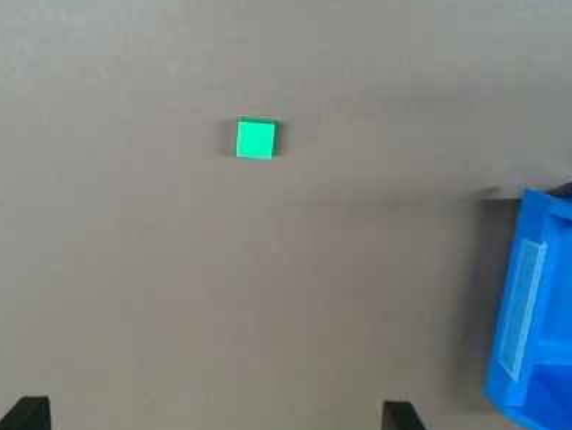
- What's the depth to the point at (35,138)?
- 22.6 inches
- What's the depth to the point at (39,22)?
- 21.3 inches
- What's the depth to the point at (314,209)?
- 23.9 inches
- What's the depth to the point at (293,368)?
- 25.9 inches
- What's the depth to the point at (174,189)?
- 23.4 inches
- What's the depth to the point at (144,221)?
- 23.7 inches
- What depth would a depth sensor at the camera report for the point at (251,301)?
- 24.9 inches
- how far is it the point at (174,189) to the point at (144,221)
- 2.0 inches
